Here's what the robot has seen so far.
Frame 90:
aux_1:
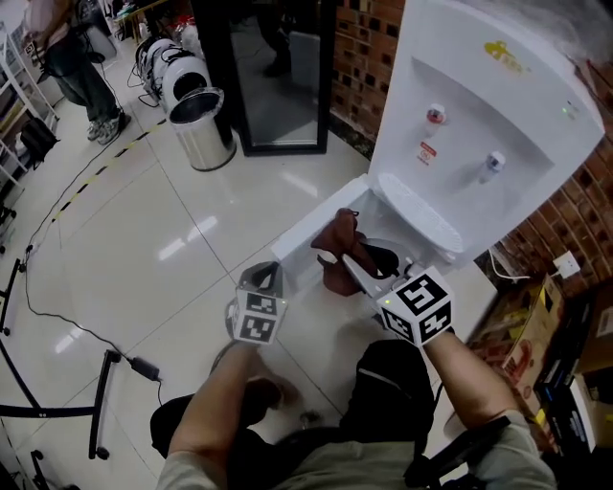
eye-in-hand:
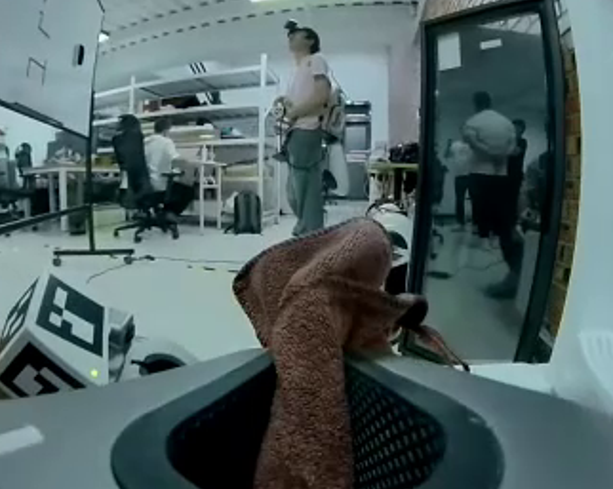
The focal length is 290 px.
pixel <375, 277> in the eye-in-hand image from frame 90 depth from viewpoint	11.1 cm
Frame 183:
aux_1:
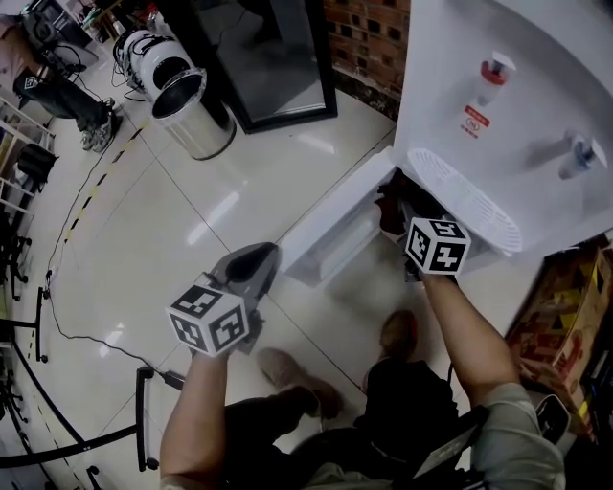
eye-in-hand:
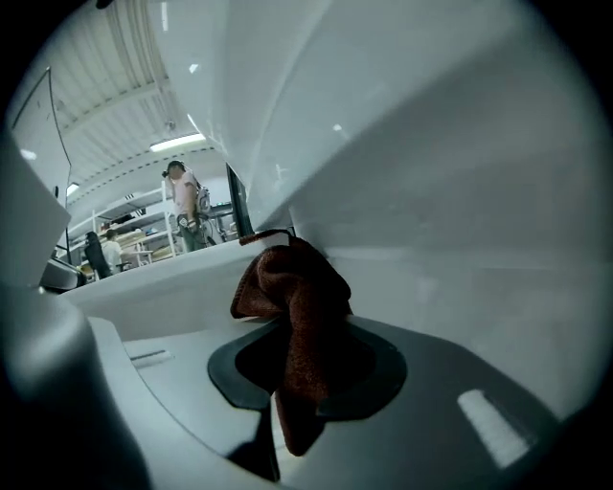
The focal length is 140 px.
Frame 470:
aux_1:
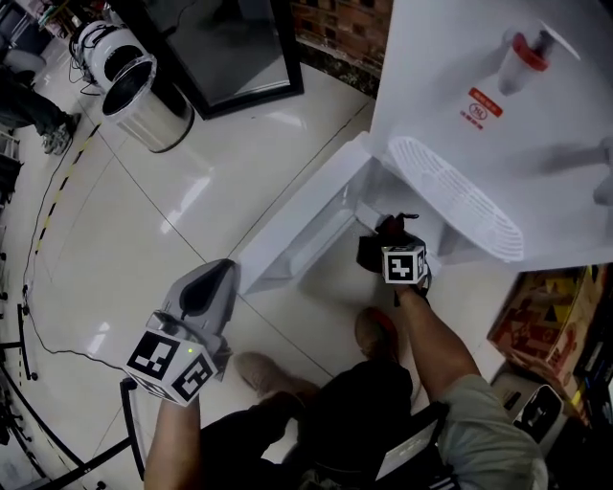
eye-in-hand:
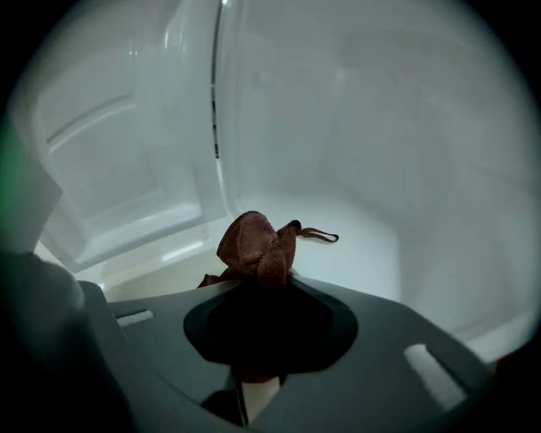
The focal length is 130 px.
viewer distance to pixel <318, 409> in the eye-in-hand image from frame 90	8.9 cm
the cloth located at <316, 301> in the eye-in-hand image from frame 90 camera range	10.2 cm
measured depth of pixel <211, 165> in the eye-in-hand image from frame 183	291.0 cm
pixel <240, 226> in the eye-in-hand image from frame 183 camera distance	67.0 cm
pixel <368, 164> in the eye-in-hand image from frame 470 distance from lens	15.8 cm
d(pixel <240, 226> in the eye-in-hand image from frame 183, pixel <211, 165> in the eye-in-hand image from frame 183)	352.1 cm
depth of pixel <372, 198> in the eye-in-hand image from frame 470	17.6 cm
